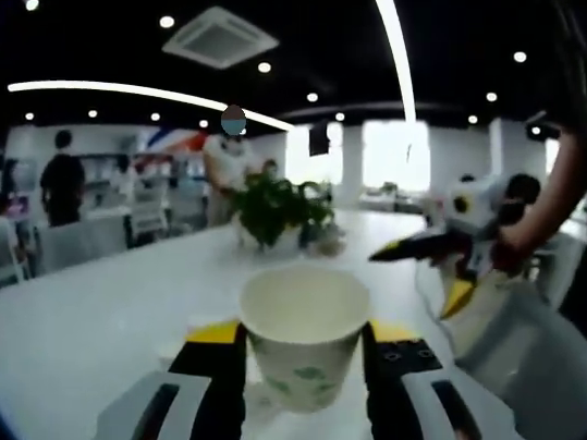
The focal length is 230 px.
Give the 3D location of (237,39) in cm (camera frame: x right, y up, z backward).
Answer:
(-56.0, 179.6, -175.1)

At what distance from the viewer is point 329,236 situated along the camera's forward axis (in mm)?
867

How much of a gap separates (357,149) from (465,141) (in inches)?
102.31

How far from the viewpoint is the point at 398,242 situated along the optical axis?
1.025 feet

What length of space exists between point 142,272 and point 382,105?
464.7cm

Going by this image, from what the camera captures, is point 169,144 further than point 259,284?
Yes

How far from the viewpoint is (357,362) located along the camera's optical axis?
31.6cm

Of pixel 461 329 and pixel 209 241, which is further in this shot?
pixel 209 241

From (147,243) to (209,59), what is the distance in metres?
2.360

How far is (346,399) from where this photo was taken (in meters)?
0.241

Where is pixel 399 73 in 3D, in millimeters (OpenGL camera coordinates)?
(1367, 1918, -2361)

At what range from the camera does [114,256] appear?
2.528ft

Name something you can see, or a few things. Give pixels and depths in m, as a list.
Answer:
- plant (278, 208): 0.769 m

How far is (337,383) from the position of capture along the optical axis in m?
0.105

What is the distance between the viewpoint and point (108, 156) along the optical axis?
140.78 inches

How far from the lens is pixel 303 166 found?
232.20 inches

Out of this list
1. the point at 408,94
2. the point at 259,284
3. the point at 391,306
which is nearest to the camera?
the point at 259,284

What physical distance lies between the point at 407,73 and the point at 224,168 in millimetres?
2610
